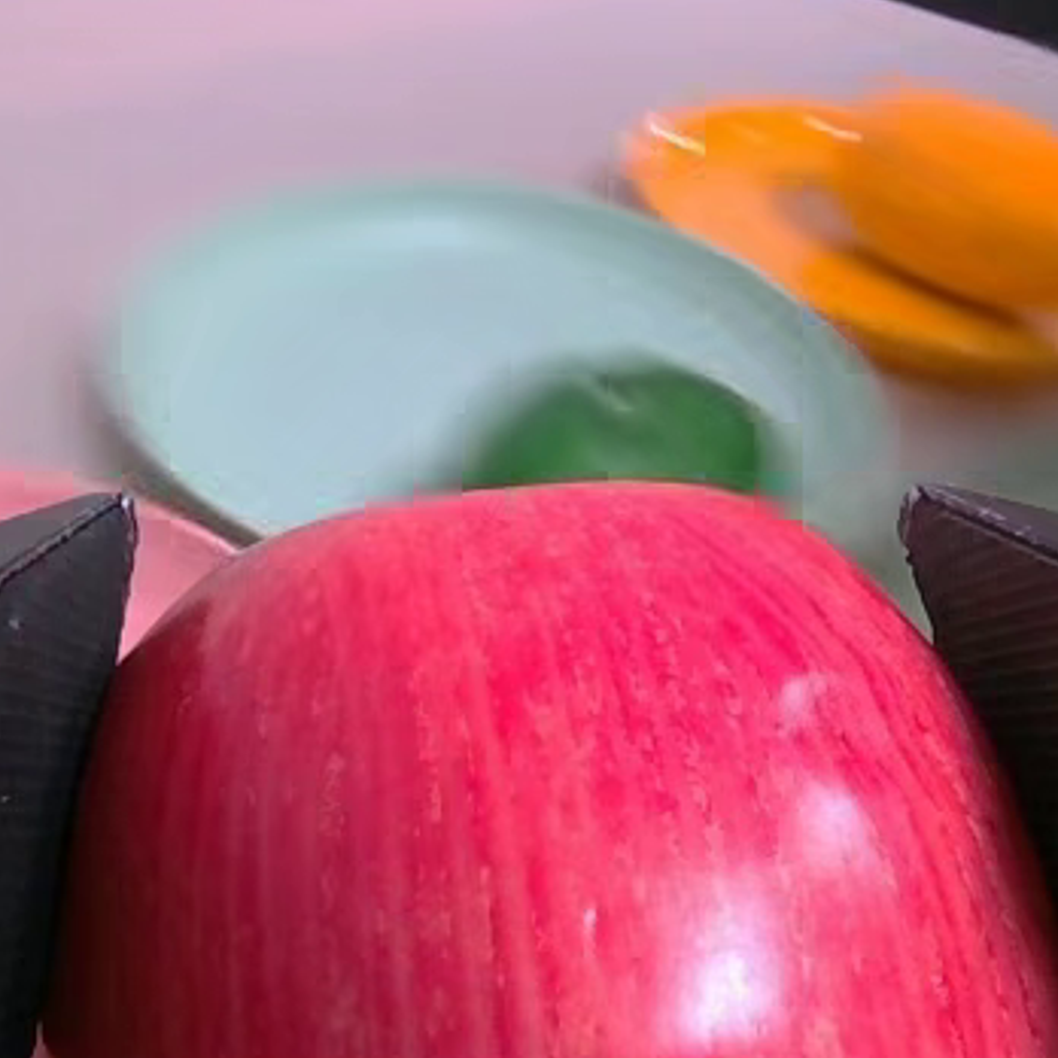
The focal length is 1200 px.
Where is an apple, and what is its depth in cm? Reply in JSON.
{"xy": [567, 816], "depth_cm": 6.6}
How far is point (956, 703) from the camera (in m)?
0.081
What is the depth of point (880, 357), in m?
0.364
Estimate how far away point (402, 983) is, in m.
0.063
